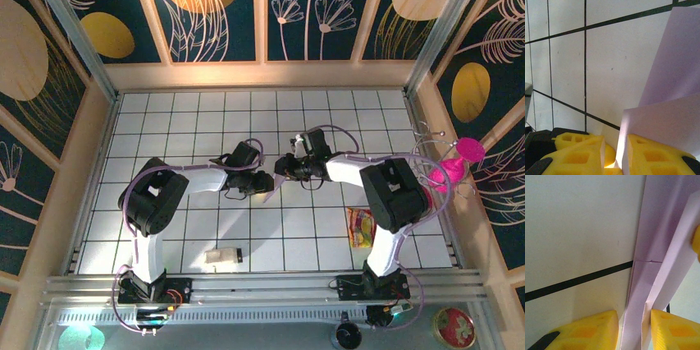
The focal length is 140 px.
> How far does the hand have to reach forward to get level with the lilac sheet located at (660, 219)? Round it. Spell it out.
Three centimetres
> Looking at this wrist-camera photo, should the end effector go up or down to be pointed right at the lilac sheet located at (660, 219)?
Up
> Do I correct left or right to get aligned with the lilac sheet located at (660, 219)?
Right
